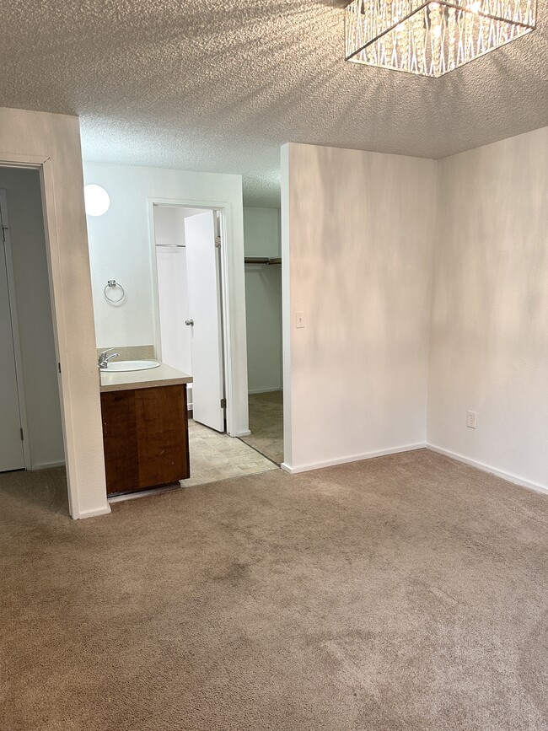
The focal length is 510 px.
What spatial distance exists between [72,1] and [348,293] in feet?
8.18

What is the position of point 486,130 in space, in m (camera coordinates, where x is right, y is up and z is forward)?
(1.32, 1.46, 3.16)

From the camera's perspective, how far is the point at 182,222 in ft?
18.5

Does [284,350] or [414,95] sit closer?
[414,95]

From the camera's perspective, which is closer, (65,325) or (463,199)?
(65,325)

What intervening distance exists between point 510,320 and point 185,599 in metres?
2.70

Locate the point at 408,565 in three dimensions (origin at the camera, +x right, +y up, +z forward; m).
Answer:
(0.66, -0.98, 2.49)

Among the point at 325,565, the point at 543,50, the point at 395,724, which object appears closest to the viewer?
the point at 395,724

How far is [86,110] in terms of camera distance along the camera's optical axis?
2.66m

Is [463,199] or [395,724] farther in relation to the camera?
[463,199]

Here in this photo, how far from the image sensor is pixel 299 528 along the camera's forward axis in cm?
288

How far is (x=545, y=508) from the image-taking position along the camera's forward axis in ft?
10.1

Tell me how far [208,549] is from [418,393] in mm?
2291

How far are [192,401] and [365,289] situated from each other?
2388 millimetres

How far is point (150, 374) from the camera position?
3.41m

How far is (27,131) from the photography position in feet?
8.76

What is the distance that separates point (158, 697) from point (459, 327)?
314 centimetres

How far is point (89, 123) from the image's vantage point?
2.86 metres

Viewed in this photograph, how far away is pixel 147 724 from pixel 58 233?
7.71ft

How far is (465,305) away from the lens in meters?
3.80

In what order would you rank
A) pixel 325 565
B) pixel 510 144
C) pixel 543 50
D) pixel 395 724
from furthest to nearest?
1. pixel 510 144
2. pixel 325 565
3. pixel 543 50
4. pixel 395 724

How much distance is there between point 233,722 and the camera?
1.61 metres

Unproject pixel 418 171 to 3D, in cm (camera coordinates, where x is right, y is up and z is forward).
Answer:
(110, 148, 388)
